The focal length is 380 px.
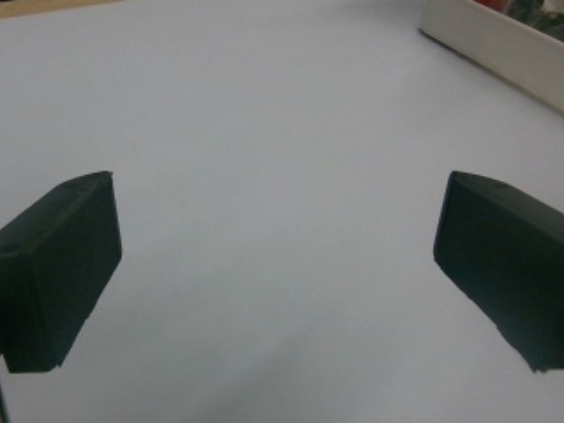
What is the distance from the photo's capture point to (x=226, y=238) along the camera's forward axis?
0.20 metres

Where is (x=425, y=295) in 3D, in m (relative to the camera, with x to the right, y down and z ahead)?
(0.073, 0.043, 0.202)

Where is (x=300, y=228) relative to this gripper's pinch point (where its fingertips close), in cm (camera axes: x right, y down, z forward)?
(1.3, 1.4, 10.6)

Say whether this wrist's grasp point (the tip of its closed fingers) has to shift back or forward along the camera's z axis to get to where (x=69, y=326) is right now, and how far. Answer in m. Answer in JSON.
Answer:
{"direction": "back", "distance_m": 0.038}

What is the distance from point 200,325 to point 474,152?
0.799 feet

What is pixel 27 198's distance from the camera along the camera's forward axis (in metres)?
0.19

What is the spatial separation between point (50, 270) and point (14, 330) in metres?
0.01

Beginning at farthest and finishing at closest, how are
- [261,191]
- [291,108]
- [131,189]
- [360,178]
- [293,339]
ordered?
[291,108], [360,178], [261,191], [131,189], [293,339]

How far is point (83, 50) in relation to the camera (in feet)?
0.94

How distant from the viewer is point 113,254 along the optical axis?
0.09 metres

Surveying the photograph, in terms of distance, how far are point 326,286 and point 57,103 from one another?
0.21m

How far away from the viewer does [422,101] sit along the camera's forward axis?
33.4cm

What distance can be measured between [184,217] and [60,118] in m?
0.11

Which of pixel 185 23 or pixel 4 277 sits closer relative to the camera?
pixel 4 277

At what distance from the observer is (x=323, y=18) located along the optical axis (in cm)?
41.1

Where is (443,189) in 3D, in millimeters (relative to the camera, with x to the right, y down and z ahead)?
(106, -15, 261)

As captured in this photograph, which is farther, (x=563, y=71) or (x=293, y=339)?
(x=563, y=71)

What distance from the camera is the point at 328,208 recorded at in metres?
0.23

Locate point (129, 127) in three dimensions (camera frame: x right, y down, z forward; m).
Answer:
(-0.098, -0.054, 0.239)

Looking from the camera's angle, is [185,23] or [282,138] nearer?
[282,138]

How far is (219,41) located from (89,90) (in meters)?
0.13

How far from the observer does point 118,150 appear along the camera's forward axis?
0.22 m

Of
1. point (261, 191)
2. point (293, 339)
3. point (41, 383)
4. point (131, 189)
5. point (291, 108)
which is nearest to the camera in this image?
point (41, 383)

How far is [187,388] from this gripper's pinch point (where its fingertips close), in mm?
90

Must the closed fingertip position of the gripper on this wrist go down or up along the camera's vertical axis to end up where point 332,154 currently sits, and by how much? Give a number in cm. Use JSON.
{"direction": "up", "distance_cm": 3.4}

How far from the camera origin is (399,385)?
6.61 inches
